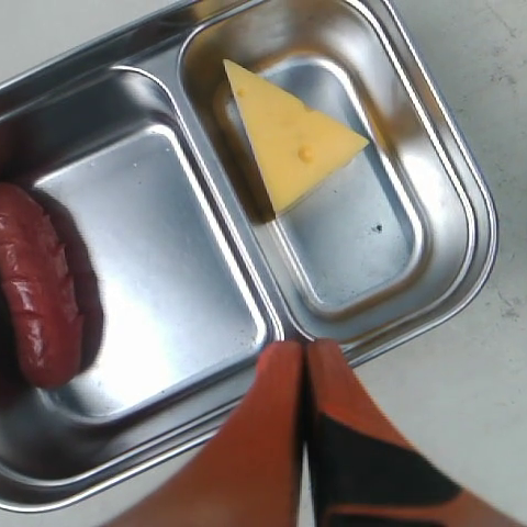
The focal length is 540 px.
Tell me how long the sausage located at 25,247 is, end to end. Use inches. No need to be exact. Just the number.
4
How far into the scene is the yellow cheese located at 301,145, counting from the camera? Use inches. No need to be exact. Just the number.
9
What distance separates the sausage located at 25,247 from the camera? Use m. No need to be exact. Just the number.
0.24
